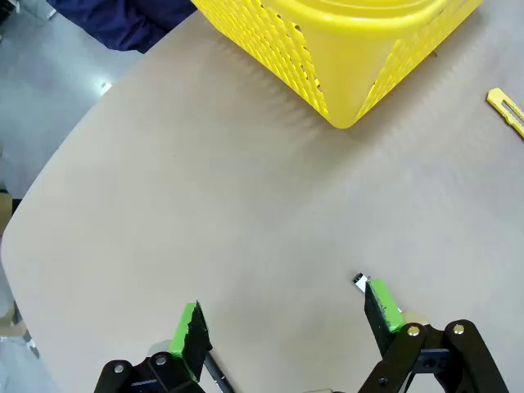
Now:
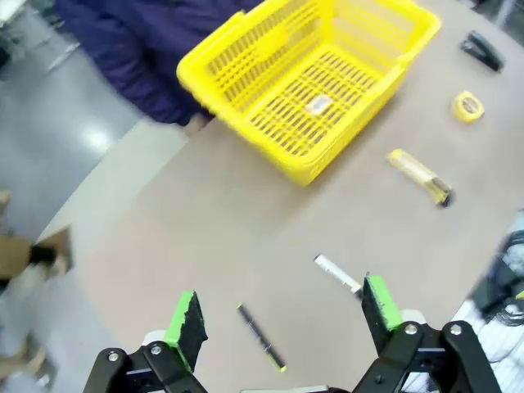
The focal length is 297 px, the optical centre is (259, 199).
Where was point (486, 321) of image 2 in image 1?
out of view
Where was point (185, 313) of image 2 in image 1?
on the gripper
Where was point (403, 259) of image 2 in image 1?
[498, 291]
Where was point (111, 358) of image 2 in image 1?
on the gripper
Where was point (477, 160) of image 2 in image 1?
out of view
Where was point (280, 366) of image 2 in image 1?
out of view
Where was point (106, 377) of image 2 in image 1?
on the gripper
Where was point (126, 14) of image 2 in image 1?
out of view
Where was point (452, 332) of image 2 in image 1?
on the gripper
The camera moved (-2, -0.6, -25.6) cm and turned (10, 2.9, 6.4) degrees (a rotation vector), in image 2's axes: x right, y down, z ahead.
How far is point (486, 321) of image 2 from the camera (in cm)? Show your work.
Same point in image 1: out of view, so can't triangulate
Estimated depth: about 49.0 cm
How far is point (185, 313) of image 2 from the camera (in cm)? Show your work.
Same point in image 1: it moves with the camera, so can't triangulate
Estimated depth: about 12.0 cm
